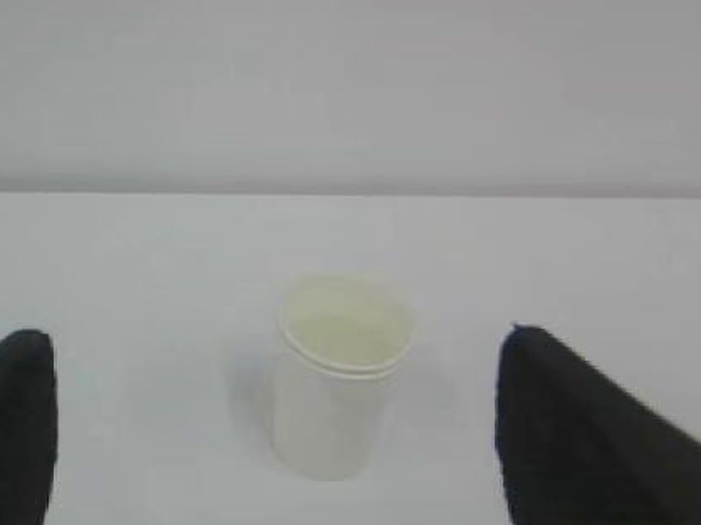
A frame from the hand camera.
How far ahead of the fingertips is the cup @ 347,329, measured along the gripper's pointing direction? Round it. The cup @ 347,329 lies ahead of the gripper tips, along the gripper axis, by 27 centimeters.
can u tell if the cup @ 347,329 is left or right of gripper Relative to the gripper, the cup @ 347,329 is on the right.
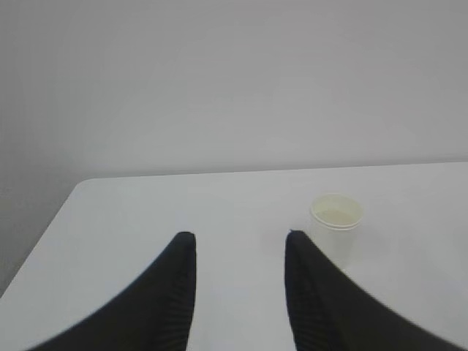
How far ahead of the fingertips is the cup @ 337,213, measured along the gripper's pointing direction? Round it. The cup @ 337,213 lies ahead of the gripper tips, along the gripper axis, by 36 centimeters.
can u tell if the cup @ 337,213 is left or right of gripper Relative to the gripper, the cup @ 337,213 is on the right.
